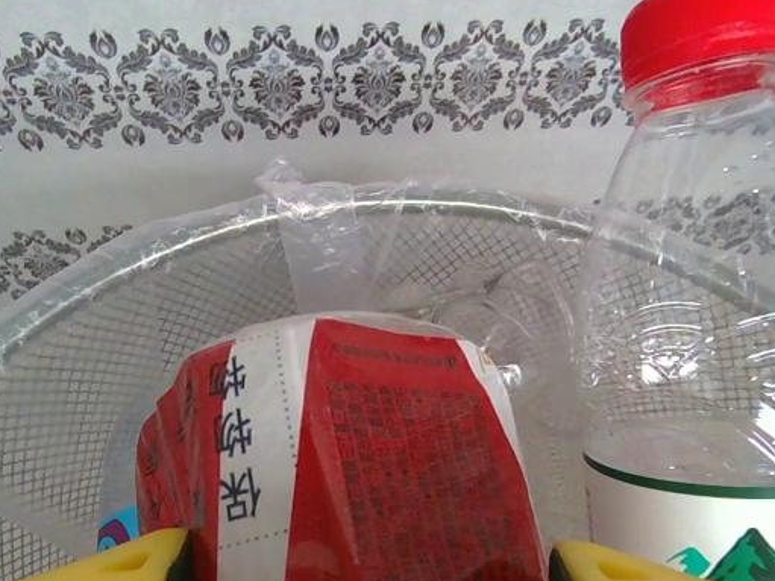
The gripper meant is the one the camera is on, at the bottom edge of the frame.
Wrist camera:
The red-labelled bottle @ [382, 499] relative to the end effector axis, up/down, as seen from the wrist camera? up 0.7 inches
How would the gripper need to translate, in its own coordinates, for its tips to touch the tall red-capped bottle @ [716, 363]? right 2.6 inches / up 0.8 inches / forward 1.3 inches
